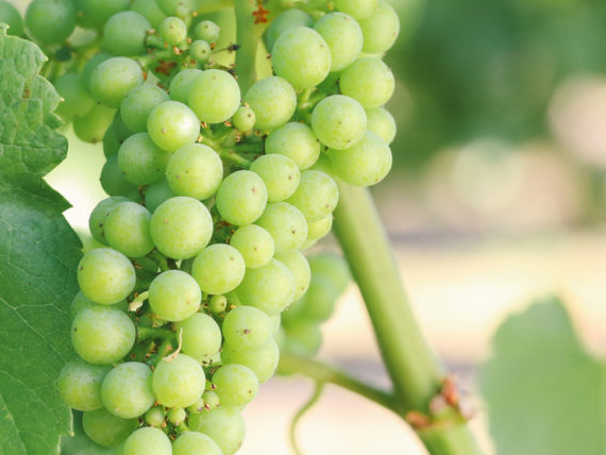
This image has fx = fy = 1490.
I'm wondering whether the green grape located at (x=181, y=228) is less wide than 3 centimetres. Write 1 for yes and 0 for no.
1

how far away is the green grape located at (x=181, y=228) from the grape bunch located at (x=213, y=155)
1.8 centimetres

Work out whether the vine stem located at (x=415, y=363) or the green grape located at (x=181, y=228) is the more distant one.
the vine stem

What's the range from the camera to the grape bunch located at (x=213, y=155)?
29.4 centimetres

